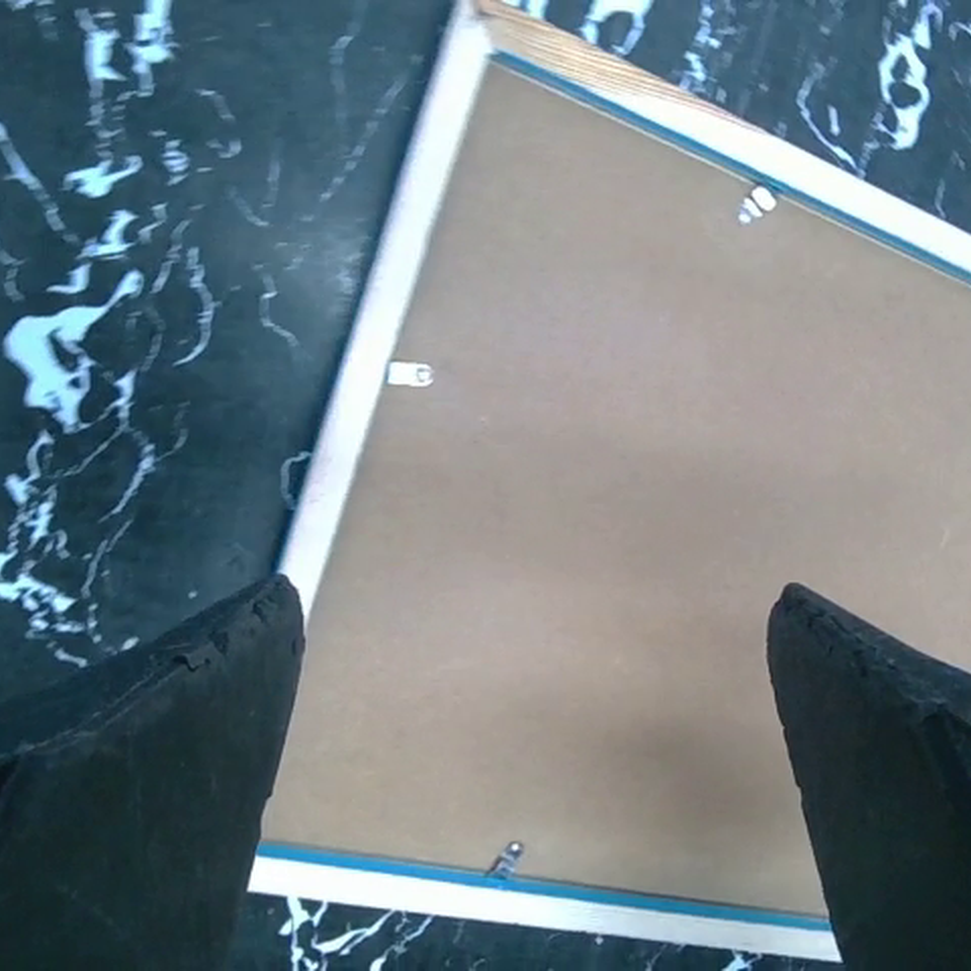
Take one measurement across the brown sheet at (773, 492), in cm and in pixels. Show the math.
Physical size ≈ 30.5 cm
Opposite edges: (641, 890), (858, 237)
Size in the image = √((858 − 641)² + (890 − 237)²) = 688 px
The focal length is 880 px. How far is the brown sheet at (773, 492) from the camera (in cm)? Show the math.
Depth = focal length × physical size / size in the image = 880 × 30.5 / 688 = 39.0 cm
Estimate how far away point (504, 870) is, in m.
0.379
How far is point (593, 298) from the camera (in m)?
0.340
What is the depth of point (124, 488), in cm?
30.8
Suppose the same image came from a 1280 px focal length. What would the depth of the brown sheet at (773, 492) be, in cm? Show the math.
Depth = focal length × physical size / size in the image = 1280 × 30.5 / 688 = 56.7 cm
